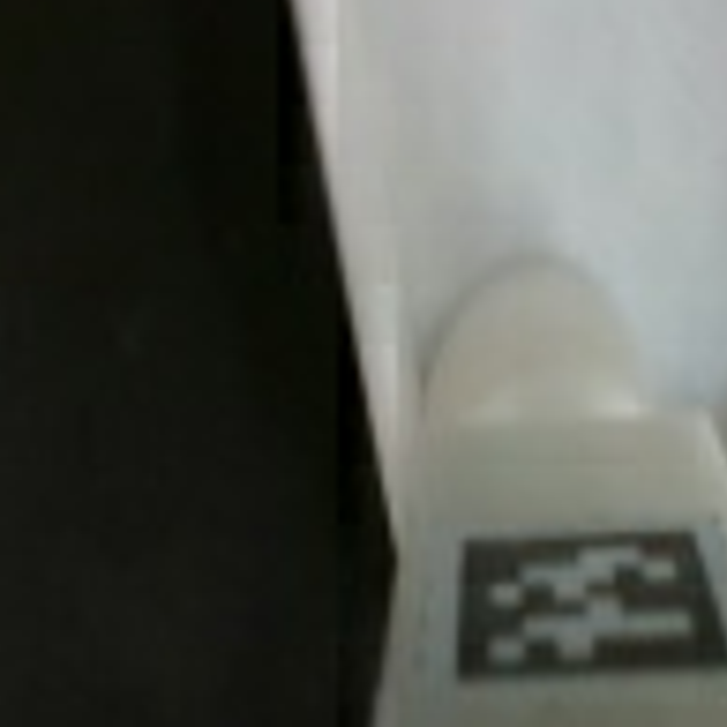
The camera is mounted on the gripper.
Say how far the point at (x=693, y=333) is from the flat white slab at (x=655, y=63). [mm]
Looks like 21 mm.
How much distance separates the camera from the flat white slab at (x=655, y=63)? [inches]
5.8 in from the camera.
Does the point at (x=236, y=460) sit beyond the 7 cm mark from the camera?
Yes
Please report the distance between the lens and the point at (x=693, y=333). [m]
Roughly 0.153 m.
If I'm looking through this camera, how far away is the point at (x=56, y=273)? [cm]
Roughly 15.7 cm.
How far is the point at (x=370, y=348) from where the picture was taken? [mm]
It's roughly 127 mm from the lens.
